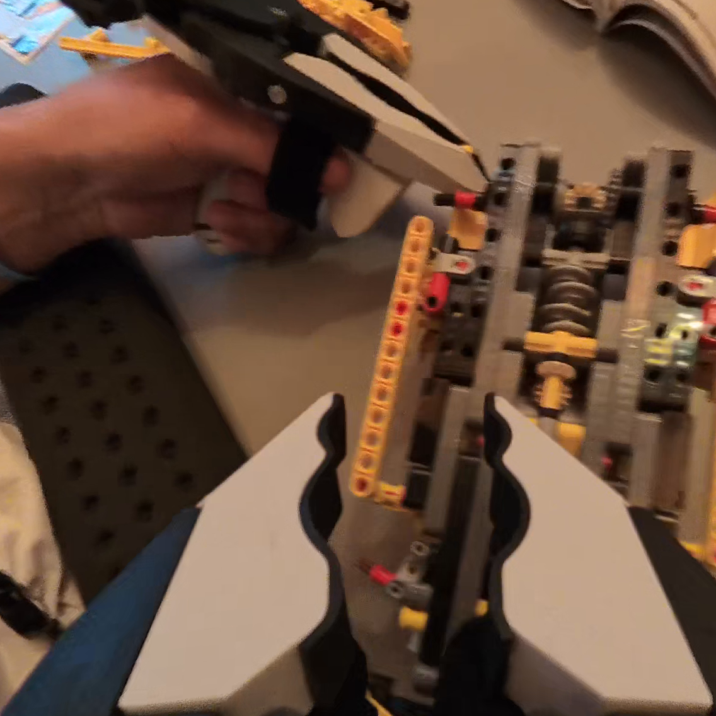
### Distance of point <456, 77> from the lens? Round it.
Looking through the camera, point <456, 77> is about 33 centimetres away.

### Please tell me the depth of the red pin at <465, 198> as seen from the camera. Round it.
The distance from the camera to the red pin at <465, 198> is 22 centimetres.

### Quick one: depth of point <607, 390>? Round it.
The depth at point <607, 390> is 16 centimetres.

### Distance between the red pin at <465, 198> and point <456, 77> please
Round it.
The vector from the red pin at <465, 198> to point <456, 77> has a length of 15 centimetres.

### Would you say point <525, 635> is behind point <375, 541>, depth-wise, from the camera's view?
No

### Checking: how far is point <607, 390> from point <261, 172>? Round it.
Taking depth into account, point <607, 390> and point <261, 172> are 17 centimetres apart.

